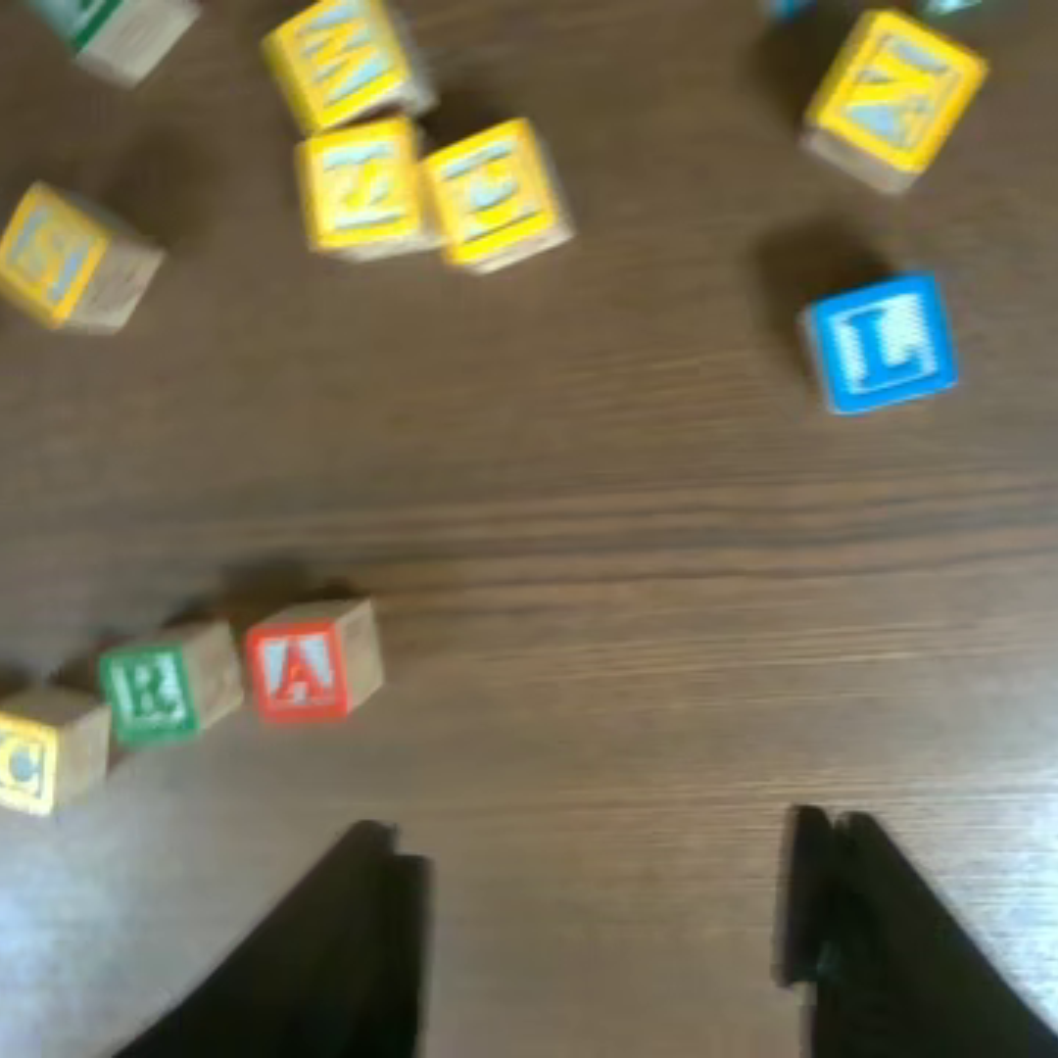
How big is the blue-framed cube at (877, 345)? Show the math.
True size ~ 3.5 cm
Edge pixels: (815, 362), (949, 327)
Size in the image = sqrt((949 - 815)**2 + (362 - 327)**2) = 138 px
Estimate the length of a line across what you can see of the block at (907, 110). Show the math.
True size ~ 3.4 cm
Edge pixels: (831, 67), (949, 134)
Size in the image = sqrt((949 - 831)**2 + (134 - 67)**2) = 136 px
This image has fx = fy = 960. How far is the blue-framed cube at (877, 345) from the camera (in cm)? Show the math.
Depth = focal length * true size / size in the image = 960 * 3.5 / 138 = 24.3 cm
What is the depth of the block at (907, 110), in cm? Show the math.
Depth = focal length * true size / size in the image = 960 * 3.4 / 136 = 24.0 cm
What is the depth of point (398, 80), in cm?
26.3
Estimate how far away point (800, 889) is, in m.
0.088
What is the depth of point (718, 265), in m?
0.284
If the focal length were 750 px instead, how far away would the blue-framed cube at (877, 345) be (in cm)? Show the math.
Depth = focal length * true size / size in the image = 750 * 3.5 / 138 = 19.0 cm
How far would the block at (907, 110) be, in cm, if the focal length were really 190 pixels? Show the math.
Depth = focal length * true size / size in the image = 190 * 3.4 / 136 = 4.8 cm
